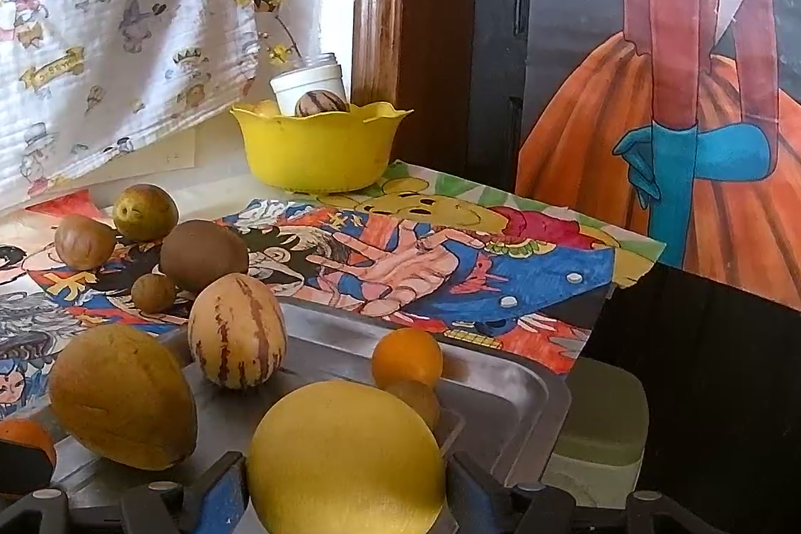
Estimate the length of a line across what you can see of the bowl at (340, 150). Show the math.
True size: about 16.6 cm
Edge pixels: (245, 149), (391, 147)
Apparent size = sqrt((391 - 245)^2 + (149 - 147)^2) = 146 px
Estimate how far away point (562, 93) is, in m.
0.71
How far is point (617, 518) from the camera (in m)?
0.08
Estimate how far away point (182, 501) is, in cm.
9.4
